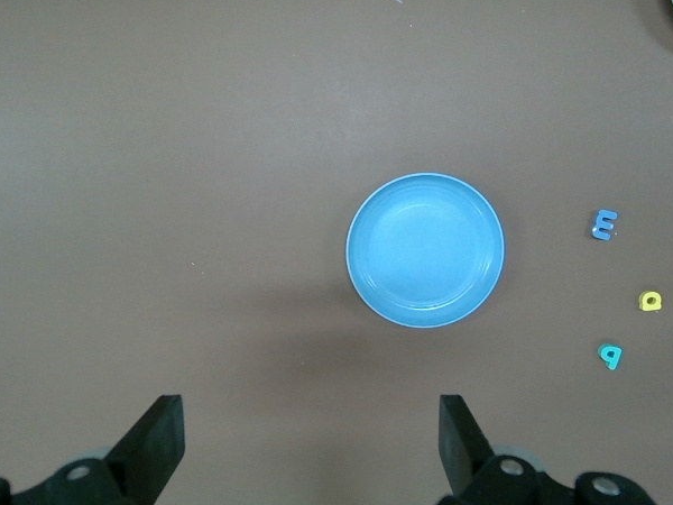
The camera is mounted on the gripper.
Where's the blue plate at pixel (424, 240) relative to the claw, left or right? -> right
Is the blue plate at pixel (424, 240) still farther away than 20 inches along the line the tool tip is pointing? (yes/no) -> no
